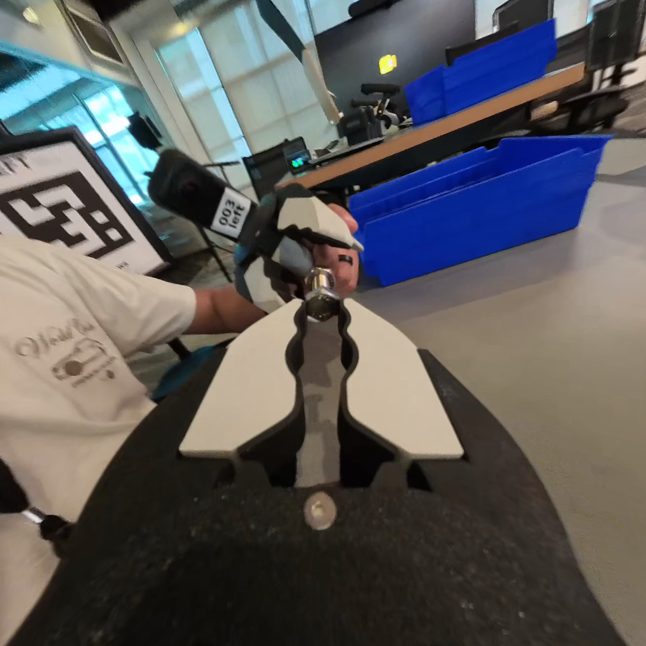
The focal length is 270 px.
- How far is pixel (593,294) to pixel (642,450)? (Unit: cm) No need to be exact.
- 16 centimeters
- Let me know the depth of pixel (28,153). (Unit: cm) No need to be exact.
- 48 centimeters
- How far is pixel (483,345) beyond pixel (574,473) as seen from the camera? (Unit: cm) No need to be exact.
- 10 centimeters
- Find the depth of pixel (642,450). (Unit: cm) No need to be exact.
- 16 centimeters
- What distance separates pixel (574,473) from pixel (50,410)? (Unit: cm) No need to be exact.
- 46 centimeters
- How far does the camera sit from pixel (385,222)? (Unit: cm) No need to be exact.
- 34 centimeters
